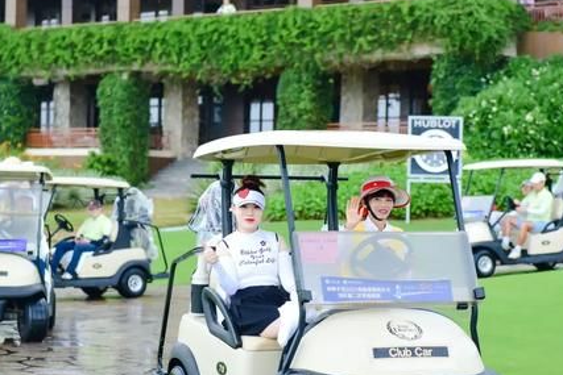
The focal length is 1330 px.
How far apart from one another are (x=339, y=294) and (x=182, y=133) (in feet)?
119

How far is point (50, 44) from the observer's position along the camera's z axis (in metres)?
42.9

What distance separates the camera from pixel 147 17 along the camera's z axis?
155 ft

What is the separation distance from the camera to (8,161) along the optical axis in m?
13.2

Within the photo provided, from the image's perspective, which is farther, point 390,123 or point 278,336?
point 390,123

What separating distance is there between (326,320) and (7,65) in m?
38.6

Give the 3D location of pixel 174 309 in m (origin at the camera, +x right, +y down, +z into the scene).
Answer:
(-1.21, 1.39, 15.17)

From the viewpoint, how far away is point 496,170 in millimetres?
27629

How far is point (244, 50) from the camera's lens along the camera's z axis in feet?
126

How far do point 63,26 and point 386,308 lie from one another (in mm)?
37324

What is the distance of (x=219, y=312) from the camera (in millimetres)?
7518

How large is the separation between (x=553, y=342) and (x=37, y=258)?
16.1 feet

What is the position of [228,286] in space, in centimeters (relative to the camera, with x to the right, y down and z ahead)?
(-29, 55, 744)

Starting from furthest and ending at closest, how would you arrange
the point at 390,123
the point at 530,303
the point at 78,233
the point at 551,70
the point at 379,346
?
the point at 390,123 → the point at 551,70 → the point at 78,233 → the point at 530,303 → the point at 379,346

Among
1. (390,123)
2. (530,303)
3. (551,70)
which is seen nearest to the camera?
(530,303)

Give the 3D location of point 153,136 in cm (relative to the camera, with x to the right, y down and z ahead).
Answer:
(-416, -167, 4369)

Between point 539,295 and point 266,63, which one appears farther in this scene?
point 266,63

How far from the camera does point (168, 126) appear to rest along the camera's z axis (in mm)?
43079

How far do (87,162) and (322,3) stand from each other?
886cm

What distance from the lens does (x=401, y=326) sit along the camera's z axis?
6.59 meters

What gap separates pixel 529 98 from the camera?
31.3 m

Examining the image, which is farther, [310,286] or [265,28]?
[265,28]

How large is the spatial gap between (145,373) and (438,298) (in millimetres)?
3999
